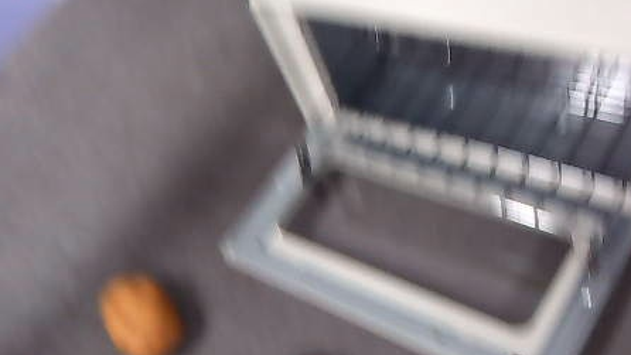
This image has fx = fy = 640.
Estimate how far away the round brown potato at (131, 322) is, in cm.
54.9
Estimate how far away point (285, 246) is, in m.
0.547
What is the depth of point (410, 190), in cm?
57.9
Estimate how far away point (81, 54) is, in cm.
83.3
